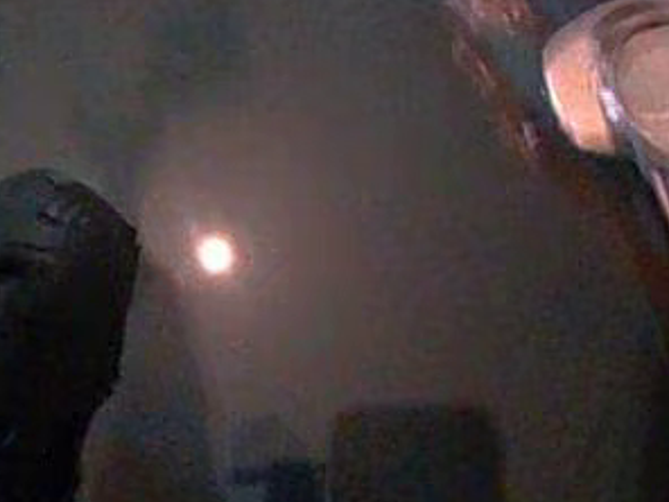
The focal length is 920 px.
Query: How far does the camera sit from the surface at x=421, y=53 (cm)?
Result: The camera is 13.8 cm from the surface at x=421, y=53.
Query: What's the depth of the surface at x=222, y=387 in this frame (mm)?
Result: About 125 mm from the camera.
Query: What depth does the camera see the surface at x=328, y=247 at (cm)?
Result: The surface at x=328, y=247 sits about 13.1 cm away.
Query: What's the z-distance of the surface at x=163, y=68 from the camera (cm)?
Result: Roughly 14.3 cm from the viewpoint.
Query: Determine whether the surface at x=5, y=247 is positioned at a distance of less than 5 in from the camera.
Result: yes
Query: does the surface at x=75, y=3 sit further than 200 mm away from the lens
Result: no
